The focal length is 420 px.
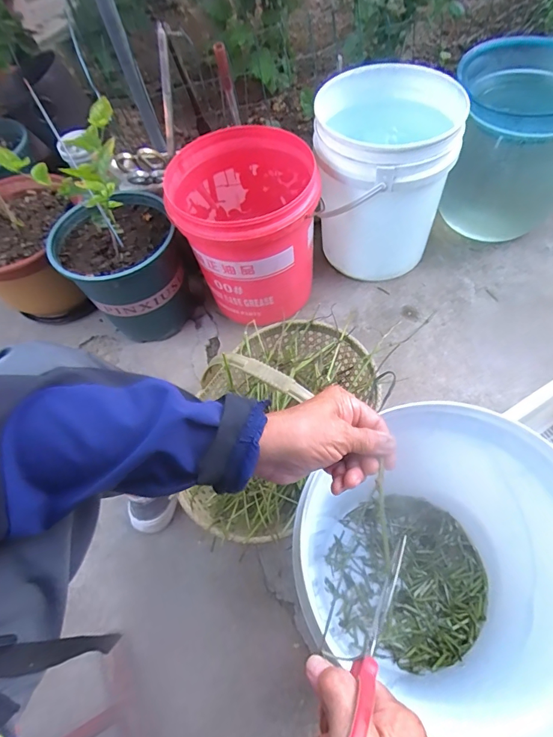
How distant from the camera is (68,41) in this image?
61.69 inches

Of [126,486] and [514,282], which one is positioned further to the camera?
[514,282]

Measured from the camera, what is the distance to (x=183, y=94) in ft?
4.62

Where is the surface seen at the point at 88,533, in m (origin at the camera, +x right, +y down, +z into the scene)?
(-0.208, 0.182, 0.476)

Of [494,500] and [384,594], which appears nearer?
[494,500]

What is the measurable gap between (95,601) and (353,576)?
18.02 inches

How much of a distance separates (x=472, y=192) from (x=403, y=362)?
1.510 ft

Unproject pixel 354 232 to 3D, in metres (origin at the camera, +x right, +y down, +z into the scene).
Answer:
(0.178, -0.305, 0.925)

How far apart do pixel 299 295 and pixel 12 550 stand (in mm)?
729

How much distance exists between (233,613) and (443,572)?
363mm

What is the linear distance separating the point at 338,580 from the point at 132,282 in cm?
67.4

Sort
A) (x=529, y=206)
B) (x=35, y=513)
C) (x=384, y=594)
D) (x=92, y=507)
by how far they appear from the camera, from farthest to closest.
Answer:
(x=529, y=206), (x=384, y=594), (x=92, y=507), (x=35, y=513)

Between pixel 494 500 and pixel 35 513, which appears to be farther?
pixel 494 500

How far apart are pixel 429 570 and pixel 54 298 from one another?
3.283 feet

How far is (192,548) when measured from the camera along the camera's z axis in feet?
2.60

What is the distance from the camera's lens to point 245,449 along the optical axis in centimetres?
33.4

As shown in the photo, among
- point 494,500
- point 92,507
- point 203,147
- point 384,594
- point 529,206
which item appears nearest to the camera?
point 92,507

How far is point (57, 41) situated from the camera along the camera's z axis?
1670 millimetres

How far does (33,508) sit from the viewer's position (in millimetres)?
329

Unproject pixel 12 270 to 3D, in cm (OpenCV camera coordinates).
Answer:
(-57.0, -21.4, 92.3)

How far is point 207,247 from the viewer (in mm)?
827

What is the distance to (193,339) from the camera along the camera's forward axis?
104.1cm

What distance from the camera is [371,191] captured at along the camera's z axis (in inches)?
32.04
